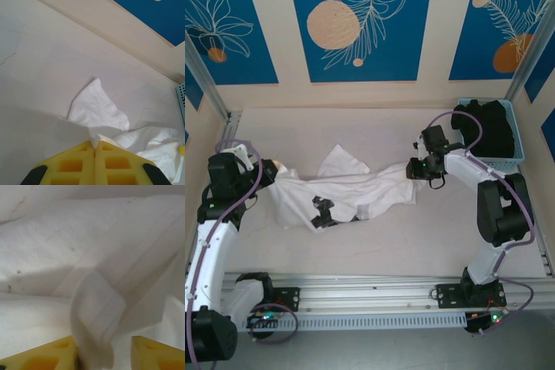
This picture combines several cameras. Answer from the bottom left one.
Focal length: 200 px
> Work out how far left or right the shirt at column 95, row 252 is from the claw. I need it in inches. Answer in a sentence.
The TCP must translate sideways to align with the shirt at column 95, row 252, by 0.2 inches left.
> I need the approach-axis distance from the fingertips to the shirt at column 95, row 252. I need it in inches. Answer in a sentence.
The axial distance from the jaws to the shirt at column 95, row 252 is 0.9 inches.
